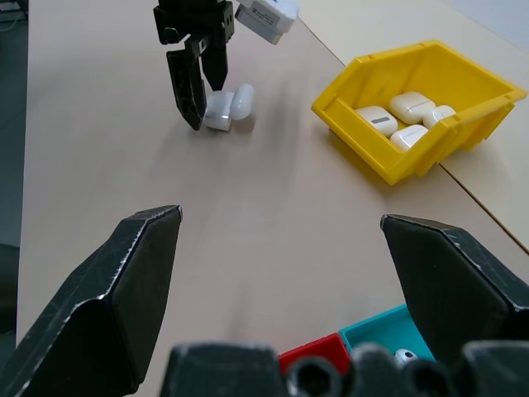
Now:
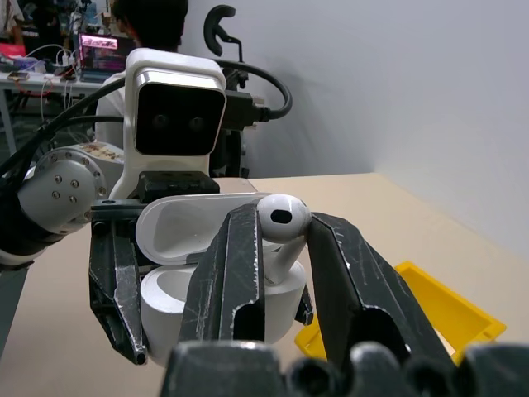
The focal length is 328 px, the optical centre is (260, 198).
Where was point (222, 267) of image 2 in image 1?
on the gripper
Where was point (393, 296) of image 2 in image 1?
on the gripper
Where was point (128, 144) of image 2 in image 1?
out of view
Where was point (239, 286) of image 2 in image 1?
on the gripper
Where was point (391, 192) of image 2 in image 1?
out of view
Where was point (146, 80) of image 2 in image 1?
out of view
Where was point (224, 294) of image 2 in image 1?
on the gripper
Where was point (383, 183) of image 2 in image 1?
out of view
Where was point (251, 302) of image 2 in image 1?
on the gripper
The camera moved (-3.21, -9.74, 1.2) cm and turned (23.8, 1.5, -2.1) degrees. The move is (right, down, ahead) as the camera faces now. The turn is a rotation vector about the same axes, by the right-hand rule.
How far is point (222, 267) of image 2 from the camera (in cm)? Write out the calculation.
Same point in image 1: it moves with the camera, so can't triangulate
Estimated depth ≈ 6.6 cm
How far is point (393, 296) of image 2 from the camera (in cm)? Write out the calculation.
Same point in image 1: it moves with the camera, so can't triangulate
Estimated depth ≈ 6.3 cm
